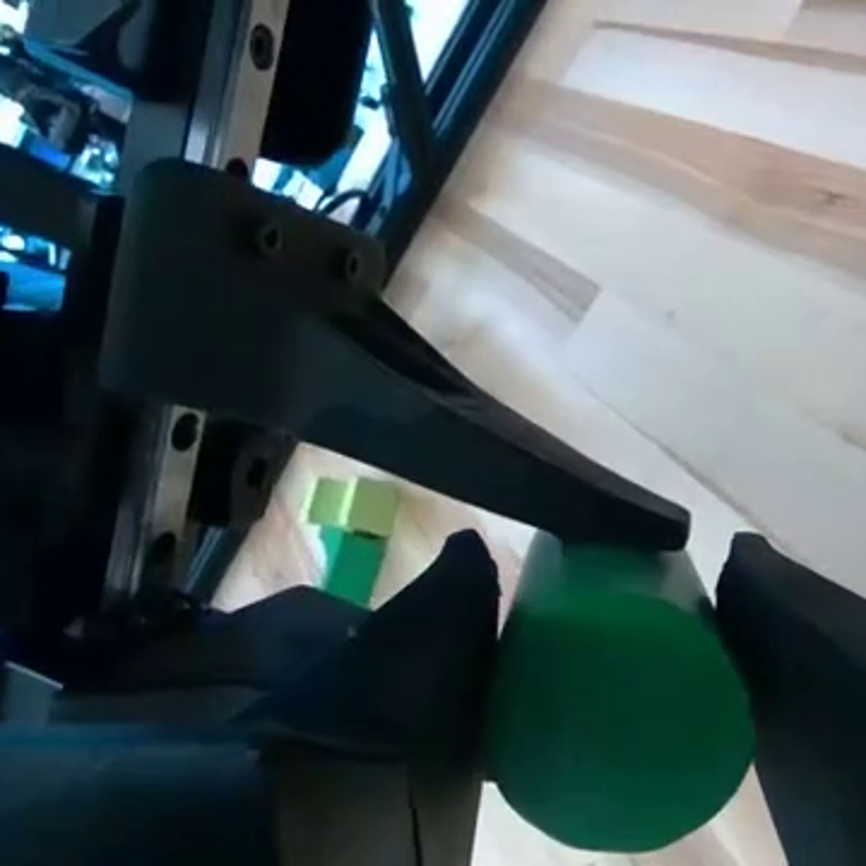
Query: Hey, is the green cylinder located at (583, 662) within 0.01 m of your fingertips right now?
Result: no
